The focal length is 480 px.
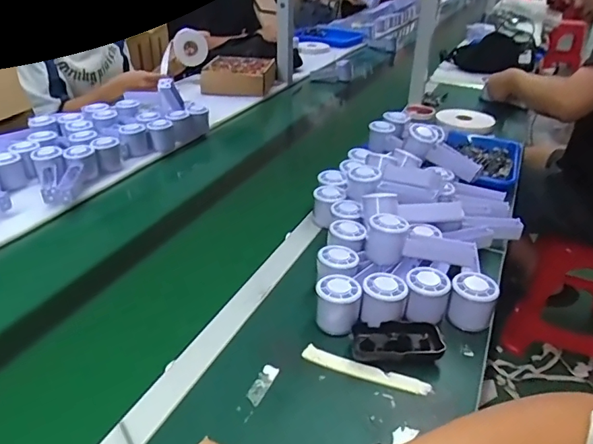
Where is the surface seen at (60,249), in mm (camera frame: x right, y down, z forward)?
(-422, 49, 859)

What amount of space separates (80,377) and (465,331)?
0.493m

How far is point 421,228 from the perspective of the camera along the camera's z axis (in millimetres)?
716

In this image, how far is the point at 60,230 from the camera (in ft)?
2.834

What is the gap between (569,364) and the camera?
1553 mm

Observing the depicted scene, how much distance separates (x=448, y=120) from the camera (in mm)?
1239

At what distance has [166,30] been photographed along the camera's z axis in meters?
2.003

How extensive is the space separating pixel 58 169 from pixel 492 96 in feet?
3.590

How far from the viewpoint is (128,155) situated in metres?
1.003

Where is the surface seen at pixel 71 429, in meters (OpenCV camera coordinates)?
(-0.266, 0.246, 0.566)

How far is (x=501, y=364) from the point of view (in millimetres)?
1567

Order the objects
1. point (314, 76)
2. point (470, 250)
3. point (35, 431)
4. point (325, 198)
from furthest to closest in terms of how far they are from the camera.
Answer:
1. point (314, 76)
2. point (325, 198)
3. point (470, 250)
4. point (35, 431)

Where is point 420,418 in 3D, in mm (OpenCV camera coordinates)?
(133, 212, 515)

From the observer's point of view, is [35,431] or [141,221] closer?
[35,431]

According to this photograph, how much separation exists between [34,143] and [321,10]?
1.528 meters

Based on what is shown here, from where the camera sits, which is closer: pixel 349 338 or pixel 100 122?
pixel 349 338

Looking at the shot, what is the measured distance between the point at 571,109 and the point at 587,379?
3.315 ft

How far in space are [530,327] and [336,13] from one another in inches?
58.43

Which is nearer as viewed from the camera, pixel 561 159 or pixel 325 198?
pixel 325 198

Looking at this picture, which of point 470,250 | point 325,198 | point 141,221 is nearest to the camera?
point 470,250

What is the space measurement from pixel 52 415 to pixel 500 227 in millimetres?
675

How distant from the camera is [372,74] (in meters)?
2.054

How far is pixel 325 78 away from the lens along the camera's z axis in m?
1.534
